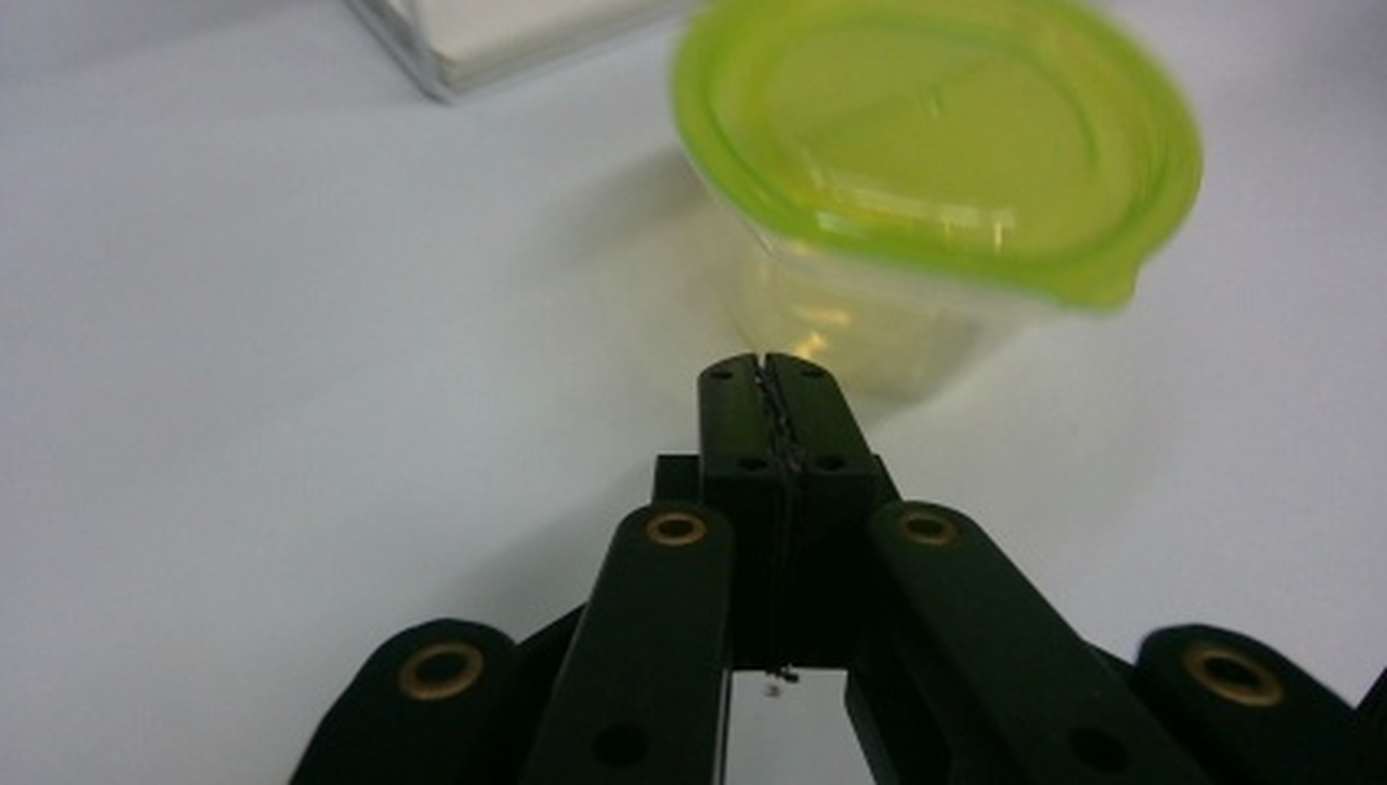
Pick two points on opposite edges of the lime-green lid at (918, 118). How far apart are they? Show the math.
Physical size ~ 10.0 cm
Endpoints: (679, 64), (1196, 182)
Size in pixels = sqrt((1196 - 679)**2 + (182 - 64)**2) = 530 px
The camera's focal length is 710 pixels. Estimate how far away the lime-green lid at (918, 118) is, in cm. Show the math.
Depth = focal length * physical size / size in pixels = 710 * 10.0 / 530 = 13.4 cm
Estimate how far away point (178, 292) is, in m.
0.184
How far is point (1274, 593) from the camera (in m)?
0.154
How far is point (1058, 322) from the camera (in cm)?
19.2
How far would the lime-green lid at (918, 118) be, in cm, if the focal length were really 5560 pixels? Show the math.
Depth = focal length * physical size / size in pixels = 5560 * 10.0 / 530 = 104.9 cm
